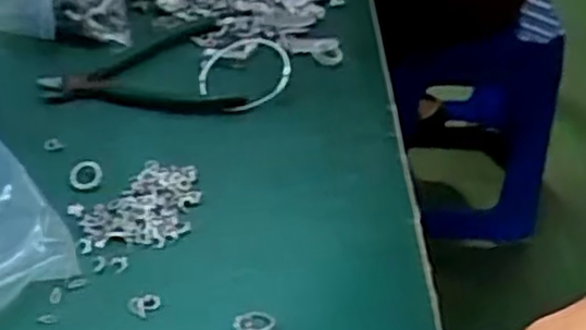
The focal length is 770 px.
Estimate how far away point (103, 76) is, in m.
0.544
